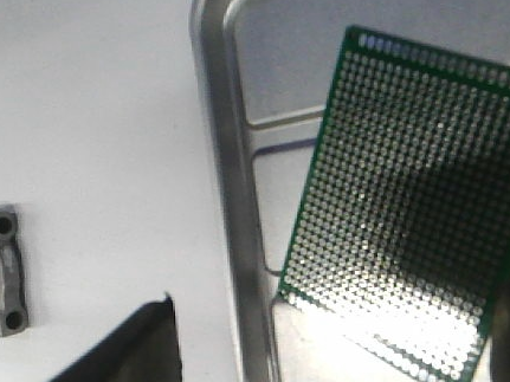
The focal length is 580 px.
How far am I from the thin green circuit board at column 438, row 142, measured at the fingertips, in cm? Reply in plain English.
From the end effector fingertips to the thin green circuit board at column 438, row 142 it is 5.2 centimetres.
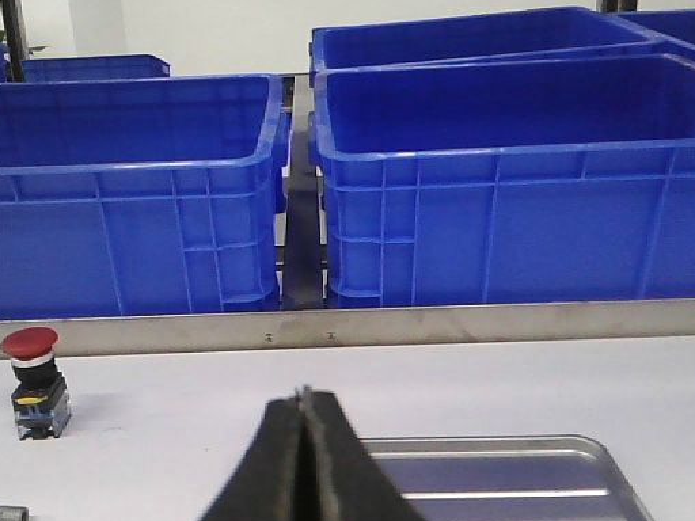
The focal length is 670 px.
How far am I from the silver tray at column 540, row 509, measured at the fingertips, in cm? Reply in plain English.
From the end effector fingertips to the silver tray at column 540, row 509 it is 33.1 centimetres.
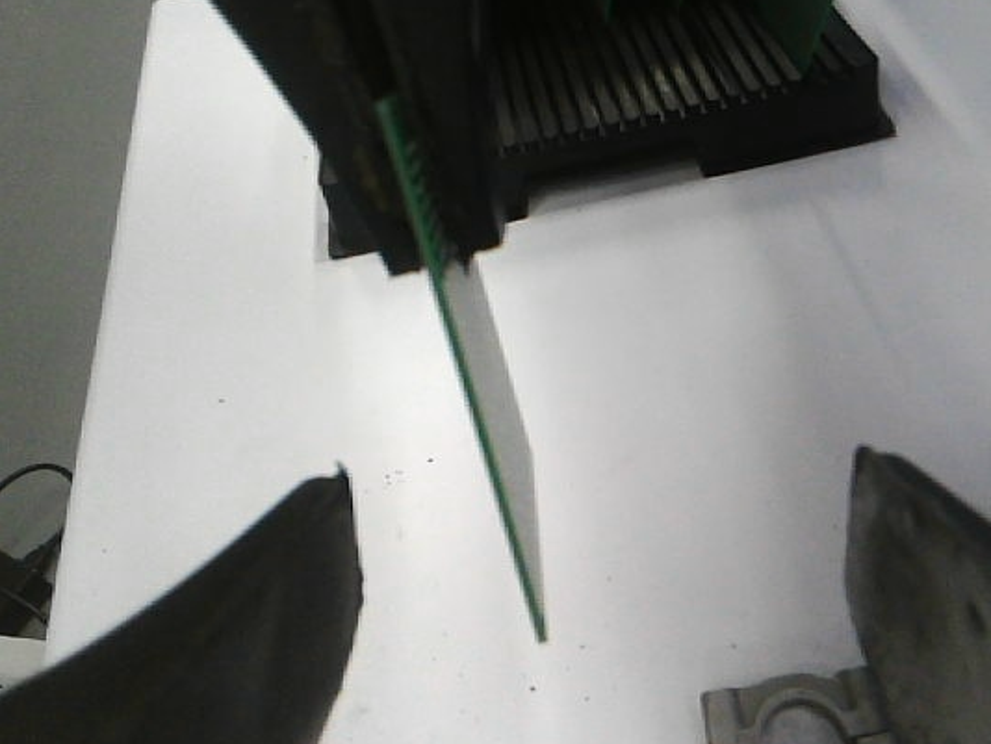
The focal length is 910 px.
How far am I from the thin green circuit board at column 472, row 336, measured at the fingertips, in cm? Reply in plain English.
From the end effector fingertips to the thin green circuit board at column 472, row 336 it is 4.0 centimetres.
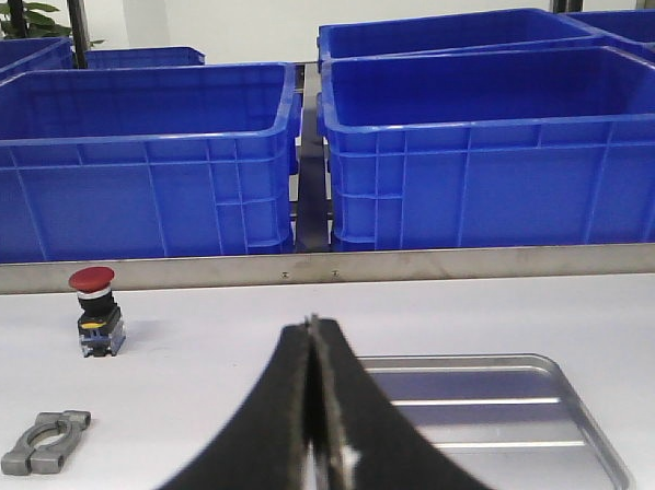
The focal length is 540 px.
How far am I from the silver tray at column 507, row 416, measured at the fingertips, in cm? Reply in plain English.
From the end effector fingertips to the silver tray at column 507, row 416 it is 32.9 centimetres.
